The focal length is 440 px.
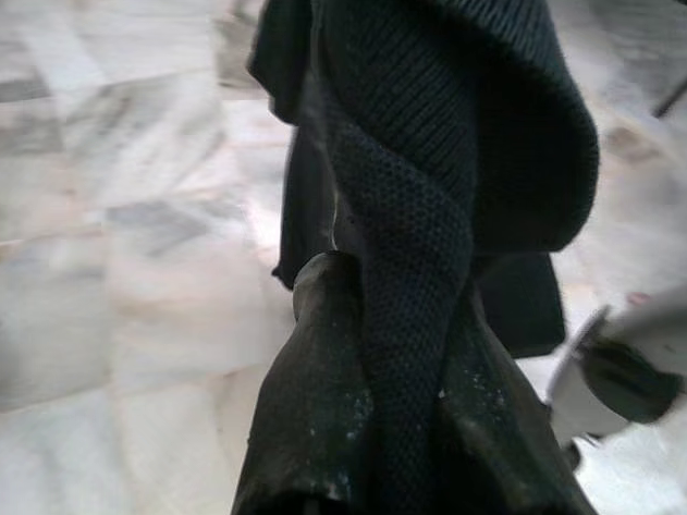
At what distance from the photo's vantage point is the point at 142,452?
67.7 cm

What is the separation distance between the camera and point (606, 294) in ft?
2.68

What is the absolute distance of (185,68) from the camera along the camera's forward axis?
3.197 ft

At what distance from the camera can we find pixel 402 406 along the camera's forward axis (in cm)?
5.5

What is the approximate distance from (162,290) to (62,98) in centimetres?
49.9

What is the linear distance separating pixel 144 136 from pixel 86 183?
14.6 cm

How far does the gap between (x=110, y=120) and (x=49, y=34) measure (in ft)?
0.98

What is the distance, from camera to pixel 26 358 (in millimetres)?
755

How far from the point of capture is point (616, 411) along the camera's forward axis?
0.39 metres

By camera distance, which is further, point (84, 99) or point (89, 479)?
point (84, 99)

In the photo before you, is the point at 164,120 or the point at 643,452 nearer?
the point at 643,452

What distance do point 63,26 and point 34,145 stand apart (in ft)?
1.09

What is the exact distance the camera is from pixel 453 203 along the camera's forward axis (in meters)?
0.06

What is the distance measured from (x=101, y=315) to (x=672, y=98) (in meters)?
1.30

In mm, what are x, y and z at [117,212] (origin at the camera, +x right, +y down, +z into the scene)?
(-432, -85, 836)

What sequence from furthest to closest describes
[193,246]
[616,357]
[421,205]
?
1. [193,246]
2. [616,357]
3. [421,205]

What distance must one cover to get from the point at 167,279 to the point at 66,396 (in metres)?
0.25

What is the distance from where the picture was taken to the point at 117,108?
92.4 centimetres

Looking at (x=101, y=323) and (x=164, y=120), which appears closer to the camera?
(x=101, y=323)

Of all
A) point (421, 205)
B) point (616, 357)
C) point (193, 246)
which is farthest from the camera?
point (193, 246)

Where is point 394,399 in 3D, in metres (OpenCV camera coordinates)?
(0.007, 0.018, 0.055)

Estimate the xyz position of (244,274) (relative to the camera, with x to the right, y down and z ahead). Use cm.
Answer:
(-18.1, 3.2, 80.4)

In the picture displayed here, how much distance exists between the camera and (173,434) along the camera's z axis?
0.69 m
